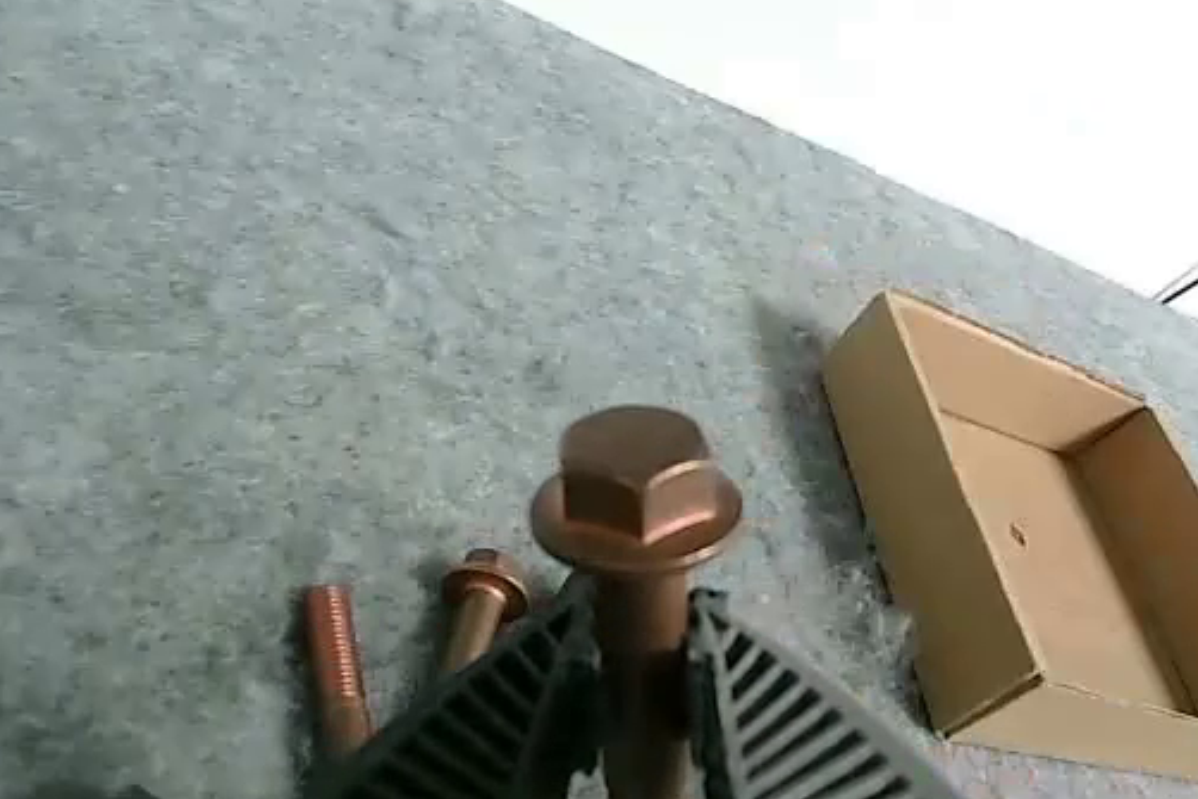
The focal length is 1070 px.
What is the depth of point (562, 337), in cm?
32.9
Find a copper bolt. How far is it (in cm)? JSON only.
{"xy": [635, 502], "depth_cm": 10.7}
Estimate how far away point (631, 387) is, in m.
0.332
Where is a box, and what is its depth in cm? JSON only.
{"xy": [900, 482], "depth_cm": 34.4}
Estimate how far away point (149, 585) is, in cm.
20.6
